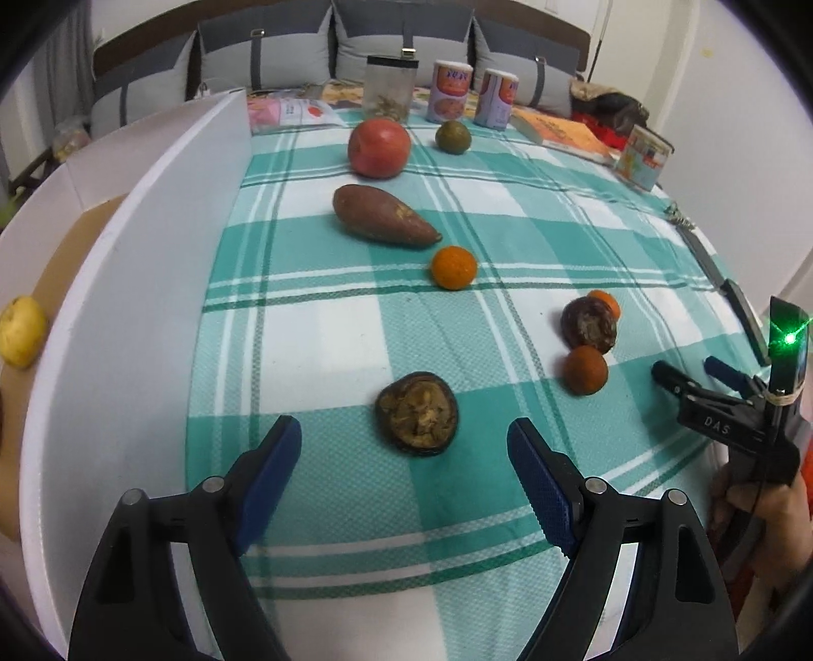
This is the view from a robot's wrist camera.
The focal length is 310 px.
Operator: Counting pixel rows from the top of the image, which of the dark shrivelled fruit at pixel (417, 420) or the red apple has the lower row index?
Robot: the red apple
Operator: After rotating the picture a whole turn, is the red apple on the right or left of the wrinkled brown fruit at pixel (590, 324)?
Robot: left
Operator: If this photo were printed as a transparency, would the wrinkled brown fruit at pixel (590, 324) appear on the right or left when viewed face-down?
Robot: left
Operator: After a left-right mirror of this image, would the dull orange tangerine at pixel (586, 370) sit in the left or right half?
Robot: left
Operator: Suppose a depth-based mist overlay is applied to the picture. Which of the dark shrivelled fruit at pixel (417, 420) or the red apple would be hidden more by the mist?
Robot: the red apple
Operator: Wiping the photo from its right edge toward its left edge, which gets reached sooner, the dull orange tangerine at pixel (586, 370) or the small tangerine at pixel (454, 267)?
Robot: the dull orange tangerine
